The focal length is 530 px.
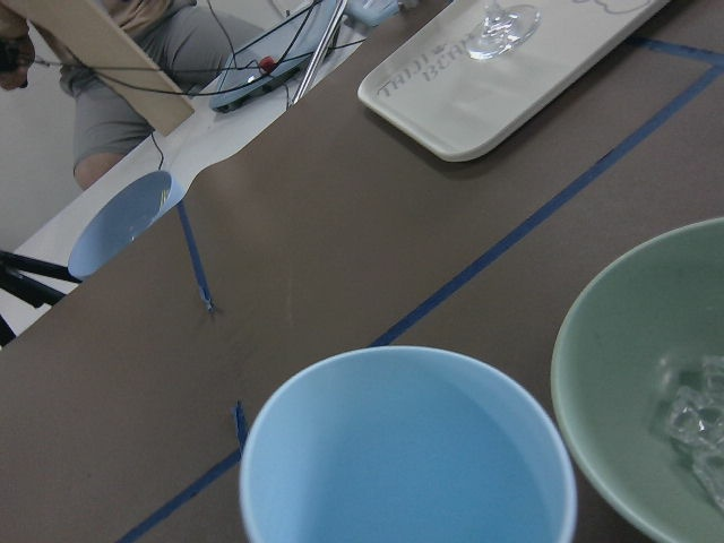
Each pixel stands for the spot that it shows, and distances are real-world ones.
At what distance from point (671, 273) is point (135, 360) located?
0.44 m

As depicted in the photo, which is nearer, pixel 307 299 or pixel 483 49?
pixel 307 299

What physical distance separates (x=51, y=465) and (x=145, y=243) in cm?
26.6

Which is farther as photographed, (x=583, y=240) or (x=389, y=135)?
(x=389, y=135)

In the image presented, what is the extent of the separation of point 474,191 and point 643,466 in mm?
221

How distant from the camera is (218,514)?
1.090 ft

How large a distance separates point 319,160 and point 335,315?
0.680 feet

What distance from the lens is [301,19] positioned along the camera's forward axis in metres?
1.05

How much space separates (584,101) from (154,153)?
991mm

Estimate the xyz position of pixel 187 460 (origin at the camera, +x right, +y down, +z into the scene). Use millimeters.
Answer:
(-125, 133, 376)

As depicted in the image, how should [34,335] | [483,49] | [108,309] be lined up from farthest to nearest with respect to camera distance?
[34,335]
[108,309]
[483,49]

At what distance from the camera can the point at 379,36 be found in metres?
0.62

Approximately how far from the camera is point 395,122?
18.50 inches

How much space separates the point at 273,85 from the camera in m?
0.98

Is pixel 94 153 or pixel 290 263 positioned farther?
pixel 94 153

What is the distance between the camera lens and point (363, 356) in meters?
0.19

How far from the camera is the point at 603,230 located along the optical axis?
12.09 inches

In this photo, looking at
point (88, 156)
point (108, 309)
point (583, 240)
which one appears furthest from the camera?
point (88, 156)

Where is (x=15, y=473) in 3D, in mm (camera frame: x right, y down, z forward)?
(-321, 184, 484)

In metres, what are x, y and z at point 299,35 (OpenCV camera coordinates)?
(-0.120, -0.454, 1.000)

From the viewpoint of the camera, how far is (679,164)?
0.30 metres

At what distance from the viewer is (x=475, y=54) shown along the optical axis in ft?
1.58

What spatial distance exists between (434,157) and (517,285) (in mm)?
157
